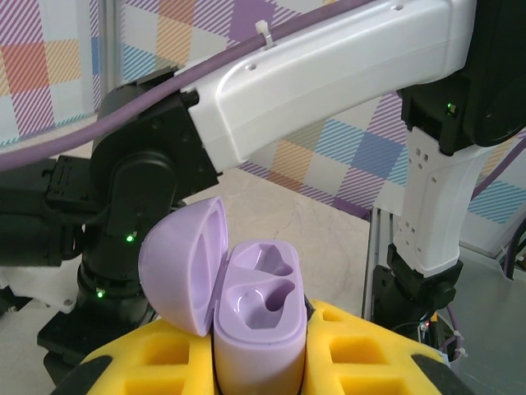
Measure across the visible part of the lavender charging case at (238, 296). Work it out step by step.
Actual span ≈ 4.5 cm
Opposite edges: (171, 214), (302, 374)
Span in the image = √((302 − 171)² + (374 − 214)²) = 207 px
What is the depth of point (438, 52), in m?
0.201
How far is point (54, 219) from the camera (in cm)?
19.5
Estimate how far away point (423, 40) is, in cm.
19.4
